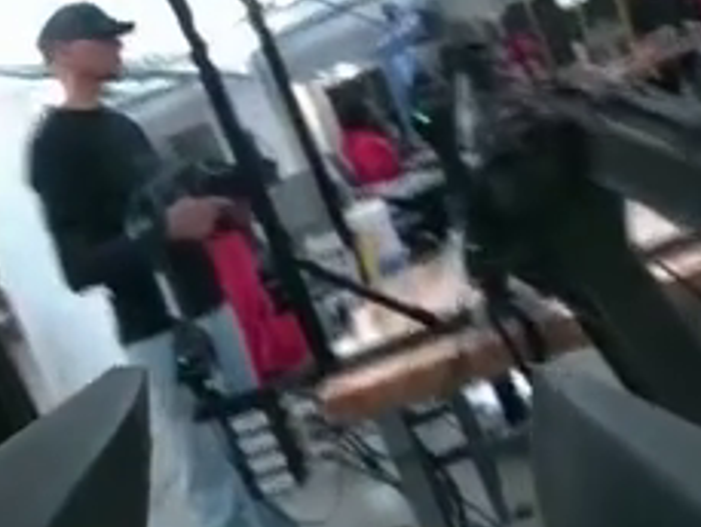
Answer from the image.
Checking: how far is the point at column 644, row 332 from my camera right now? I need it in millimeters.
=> 545 mm.
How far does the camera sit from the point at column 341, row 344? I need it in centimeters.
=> 211.0 cm.
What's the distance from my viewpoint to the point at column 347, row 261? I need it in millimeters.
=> 2619 mm.
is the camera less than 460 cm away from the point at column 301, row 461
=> Yes.
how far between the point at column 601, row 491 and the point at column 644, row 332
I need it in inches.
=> 18.6 in.
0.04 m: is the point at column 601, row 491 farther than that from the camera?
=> Yes.
